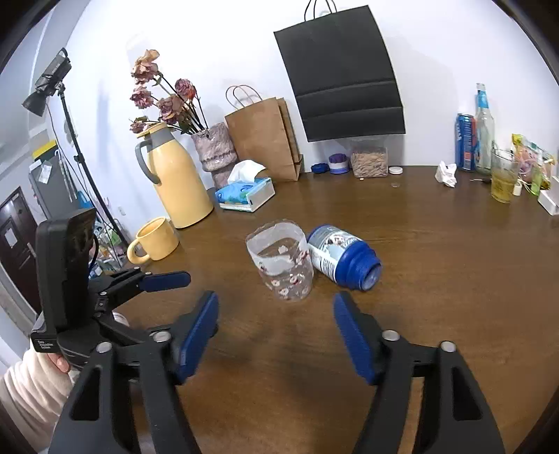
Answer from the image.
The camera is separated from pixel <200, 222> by 59cm.
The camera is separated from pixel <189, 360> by 7cm.
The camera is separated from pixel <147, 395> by 4cm.
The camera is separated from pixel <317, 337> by 22cm.
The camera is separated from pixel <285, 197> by 55cm.
